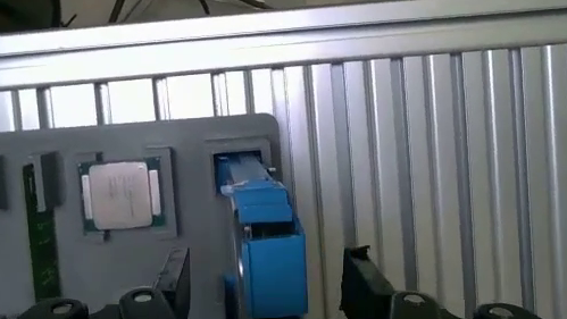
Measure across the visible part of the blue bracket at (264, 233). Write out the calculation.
True span: about 2.0 cm
Opposite edges: (241, 239), (300, 226)
Apparent span = sqrt((300 - 241)^2 + (239 - 226)^2) = 60 px
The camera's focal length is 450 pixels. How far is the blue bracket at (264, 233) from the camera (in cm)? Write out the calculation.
Depth = focal length * true span / apparent span = 450 * 2.0 / 60 = 15.0 cm
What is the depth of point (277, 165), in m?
0.298
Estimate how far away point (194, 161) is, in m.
0.291
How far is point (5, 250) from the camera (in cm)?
29.4
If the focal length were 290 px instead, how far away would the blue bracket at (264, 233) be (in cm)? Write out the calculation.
Depth = focal length * true span / apparent span = 290 * 2.0 / 60 = 9.7 cm
